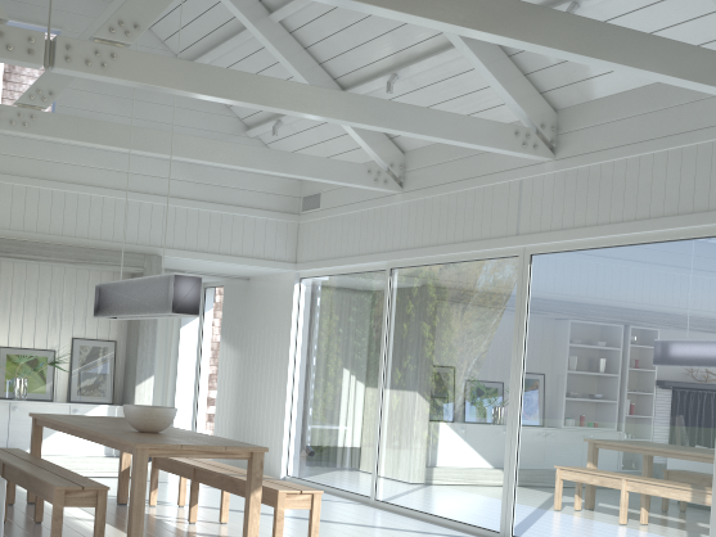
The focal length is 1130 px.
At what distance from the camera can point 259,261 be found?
1286 cm

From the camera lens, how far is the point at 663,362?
25.7ft

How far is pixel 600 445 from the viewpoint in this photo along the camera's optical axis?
8292 mm

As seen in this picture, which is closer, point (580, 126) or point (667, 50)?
point (667, 50)

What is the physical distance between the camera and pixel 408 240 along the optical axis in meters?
11.0

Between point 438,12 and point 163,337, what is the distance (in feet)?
27.9

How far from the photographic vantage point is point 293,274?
13.1 meters

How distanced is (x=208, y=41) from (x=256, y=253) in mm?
2427

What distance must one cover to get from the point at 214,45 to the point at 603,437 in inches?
235

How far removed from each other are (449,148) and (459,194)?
50cm

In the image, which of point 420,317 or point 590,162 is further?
point 420,317

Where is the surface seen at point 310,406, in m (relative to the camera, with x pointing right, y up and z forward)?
(-0.53, -1.54, 12.57)

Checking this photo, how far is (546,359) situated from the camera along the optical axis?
896 cm

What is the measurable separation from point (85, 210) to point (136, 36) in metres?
4.75

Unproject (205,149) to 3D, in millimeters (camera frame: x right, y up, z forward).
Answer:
(-1367, 1052, 10175)

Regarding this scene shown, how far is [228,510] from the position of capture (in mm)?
8973

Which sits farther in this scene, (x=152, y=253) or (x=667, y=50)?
(x=152, y=253)

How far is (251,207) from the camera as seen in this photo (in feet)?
42.2

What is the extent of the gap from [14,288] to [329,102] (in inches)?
206

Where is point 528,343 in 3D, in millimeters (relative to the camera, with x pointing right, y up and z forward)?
(1375, -611, 9183)

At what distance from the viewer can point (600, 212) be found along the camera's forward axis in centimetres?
856

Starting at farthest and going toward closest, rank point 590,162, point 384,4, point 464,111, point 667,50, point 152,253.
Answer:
point 152,253 → point 464,111 → point 590,162 → point 667,50 → point 384,4

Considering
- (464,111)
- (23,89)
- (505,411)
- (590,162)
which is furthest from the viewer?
(23,89)
